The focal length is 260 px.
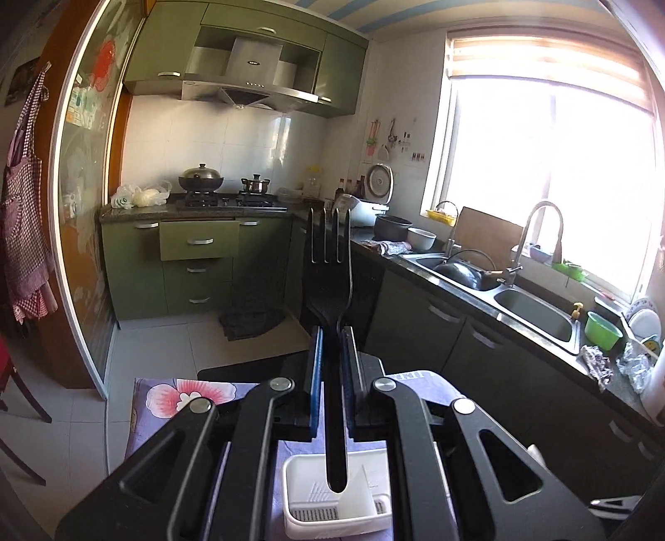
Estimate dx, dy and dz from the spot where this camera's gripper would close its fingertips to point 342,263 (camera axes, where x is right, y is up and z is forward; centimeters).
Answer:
(0.6, 3.9, 0.2)

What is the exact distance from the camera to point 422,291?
87.8 centimetres

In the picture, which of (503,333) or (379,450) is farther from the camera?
(503,333)

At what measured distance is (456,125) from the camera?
4.348 ft

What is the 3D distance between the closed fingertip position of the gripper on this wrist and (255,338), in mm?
1647

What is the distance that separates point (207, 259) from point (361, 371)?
1.595m

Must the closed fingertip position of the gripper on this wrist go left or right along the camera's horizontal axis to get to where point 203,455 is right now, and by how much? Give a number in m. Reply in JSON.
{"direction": "left", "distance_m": 0.034}

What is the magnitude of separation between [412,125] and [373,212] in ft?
2.341

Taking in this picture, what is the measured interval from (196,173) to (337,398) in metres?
1.710

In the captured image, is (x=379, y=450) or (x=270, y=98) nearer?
(x=379, y=450)

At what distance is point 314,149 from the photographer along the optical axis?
2.169m

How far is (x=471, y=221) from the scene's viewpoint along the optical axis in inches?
47.83

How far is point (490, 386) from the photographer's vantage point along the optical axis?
25.21 inches

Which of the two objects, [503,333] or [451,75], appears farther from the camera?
[451,75]

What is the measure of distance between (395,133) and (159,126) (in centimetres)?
176.0

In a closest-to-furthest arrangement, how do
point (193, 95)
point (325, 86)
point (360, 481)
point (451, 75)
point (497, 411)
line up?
point (360, 481) → point (497, 411) → point (451, 75) → point (193, 95) → point (325, 86)

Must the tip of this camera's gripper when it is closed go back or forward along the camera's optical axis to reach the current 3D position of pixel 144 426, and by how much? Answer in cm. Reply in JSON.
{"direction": "forward", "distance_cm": 12.9}

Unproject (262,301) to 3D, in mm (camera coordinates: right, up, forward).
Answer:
(-504, -217, 1840)

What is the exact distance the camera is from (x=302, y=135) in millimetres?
2056

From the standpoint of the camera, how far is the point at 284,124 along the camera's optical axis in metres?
1.921

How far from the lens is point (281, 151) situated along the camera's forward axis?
201.6 cm

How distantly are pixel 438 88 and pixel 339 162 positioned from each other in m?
1.039

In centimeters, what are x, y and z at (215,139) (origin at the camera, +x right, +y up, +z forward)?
(-90.8, 104.4, 166.9)

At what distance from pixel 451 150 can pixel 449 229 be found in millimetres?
553

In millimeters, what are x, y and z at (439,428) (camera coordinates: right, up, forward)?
(33, -48, 63)

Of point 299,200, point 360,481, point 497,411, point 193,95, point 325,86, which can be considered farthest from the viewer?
point 299,200

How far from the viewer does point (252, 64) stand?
4.227 feet
